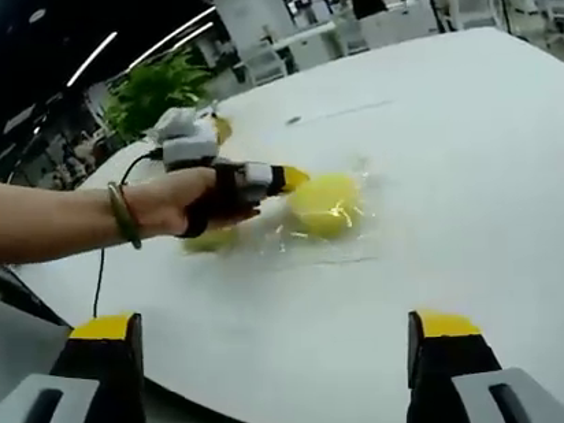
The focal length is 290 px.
width of the rounded yellow silicone block at (325, 204):
7 centimetres
